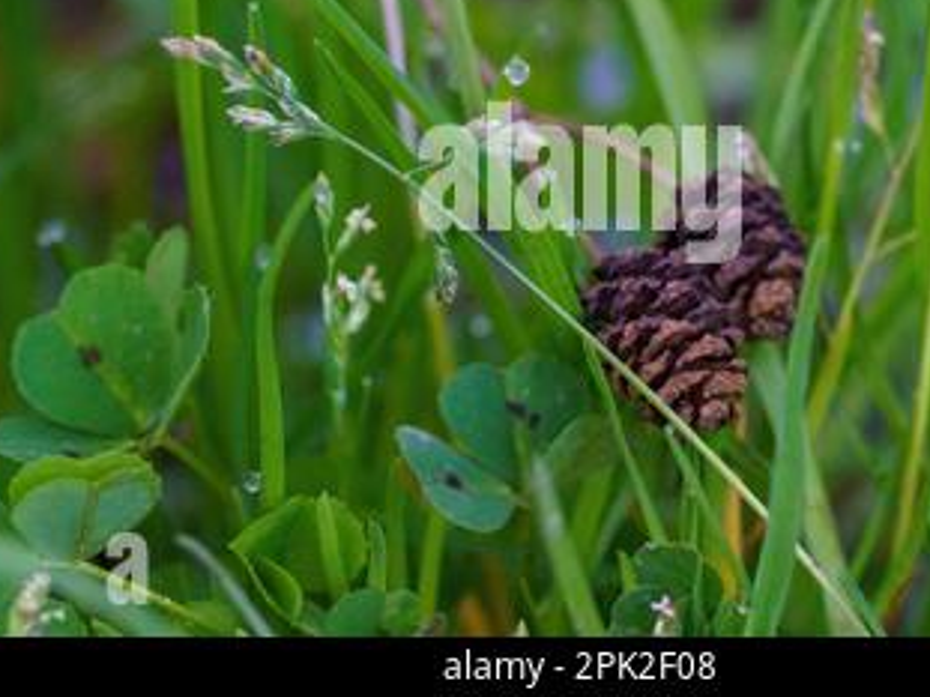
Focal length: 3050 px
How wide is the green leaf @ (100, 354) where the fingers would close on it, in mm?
13 millimeters
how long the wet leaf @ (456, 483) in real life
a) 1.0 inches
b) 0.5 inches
b
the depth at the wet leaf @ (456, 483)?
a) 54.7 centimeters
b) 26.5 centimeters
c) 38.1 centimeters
b
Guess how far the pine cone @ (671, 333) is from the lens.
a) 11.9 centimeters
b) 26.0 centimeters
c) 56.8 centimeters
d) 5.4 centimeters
b
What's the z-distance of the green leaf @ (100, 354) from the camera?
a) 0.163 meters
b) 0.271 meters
b
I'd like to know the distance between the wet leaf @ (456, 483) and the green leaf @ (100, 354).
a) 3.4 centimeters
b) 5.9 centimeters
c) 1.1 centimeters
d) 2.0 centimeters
a
